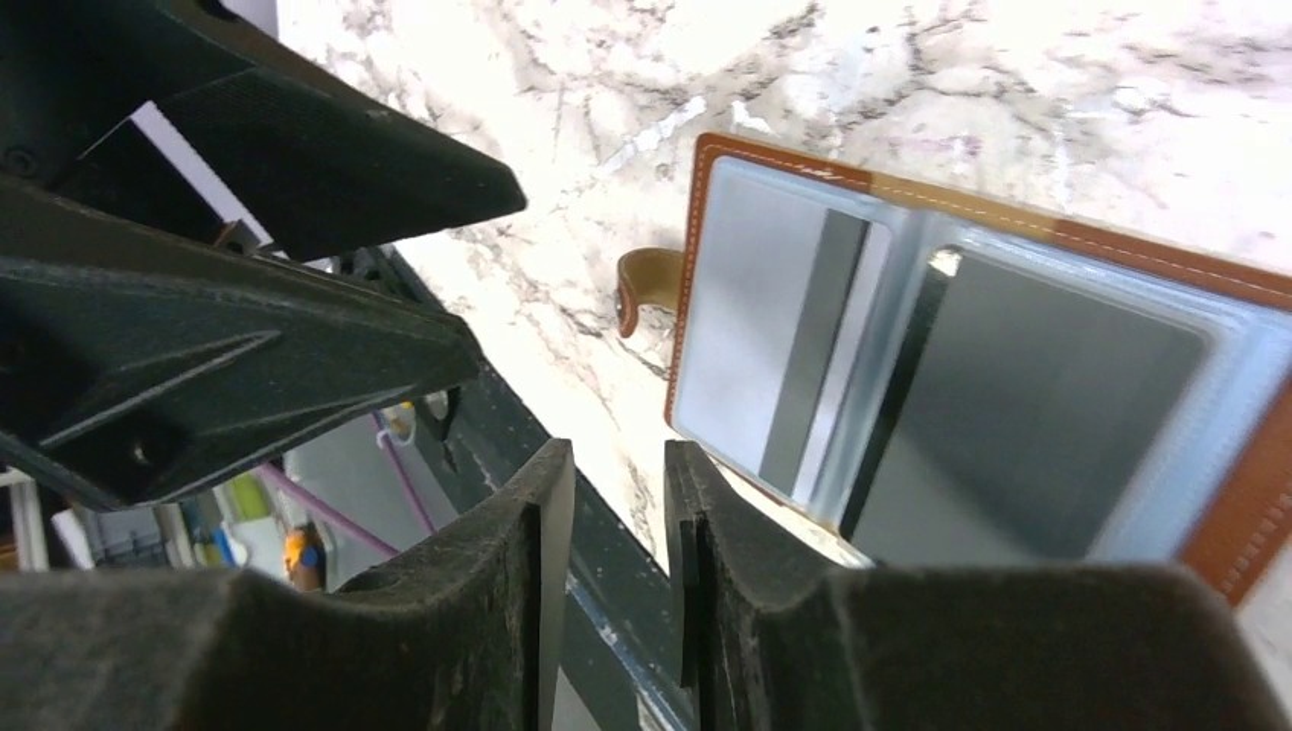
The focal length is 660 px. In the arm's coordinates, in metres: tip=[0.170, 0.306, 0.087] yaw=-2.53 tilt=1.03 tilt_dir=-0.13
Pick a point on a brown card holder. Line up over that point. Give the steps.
Brown card holder: pixel (1245, 526)
Going straight down, the gripper lands at: (800, 395)
Gap right in the picture ≈ 0.098 m
Gap up in the picture ≈ -0.004 m
Picture right, in the arm's axes = (cos(yaw), sin(yaw)) = (cos(-2.53), sin(-2.53)) = (-0.819, -0.574)
Picture up, in the arm's axes = (-sin(yaw), cos(yaw)) = (0.574, -0.819)
Move = gap right × picture right + gap up × picture up = 0.098 × (-0.819, -0.574) + (-0.004) × (0.574, -0.819) = (-0.083, -0.053) m
Goal = tip + move = (0.170, 0.306) + (-0.083, -0.053) = (0.087, 0.253) m
Distance to move = √((-0.083)² + (-0.053)²) = 0.098 m
Lined up to begin with (within 0.02 m)? 0.098 ≥ 0.02, so no
